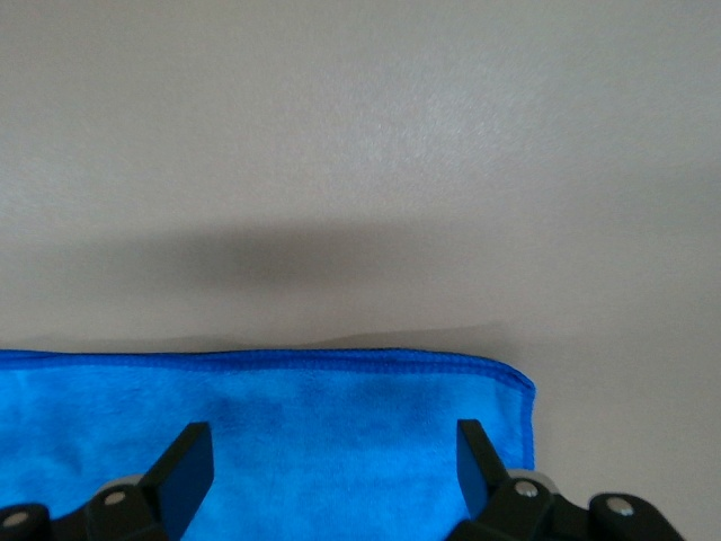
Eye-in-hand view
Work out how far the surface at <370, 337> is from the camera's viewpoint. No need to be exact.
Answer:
I'd estimate 21 cm.
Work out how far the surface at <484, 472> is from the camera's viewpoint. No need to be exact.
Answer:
I'd estimate 12 cm.
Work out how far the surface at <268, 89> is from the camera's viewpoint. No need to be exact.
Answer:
I'd estimate 19 cm.
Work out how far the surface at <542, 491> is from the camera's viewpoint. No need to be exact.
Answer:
I'd estimate 10 cm.
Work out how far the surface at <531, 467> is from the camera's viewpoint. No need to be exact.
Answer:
I'd estimate 21 cm.
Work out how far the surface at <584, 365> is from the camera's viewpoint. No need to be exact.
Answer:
I'd estimate 21 cm.
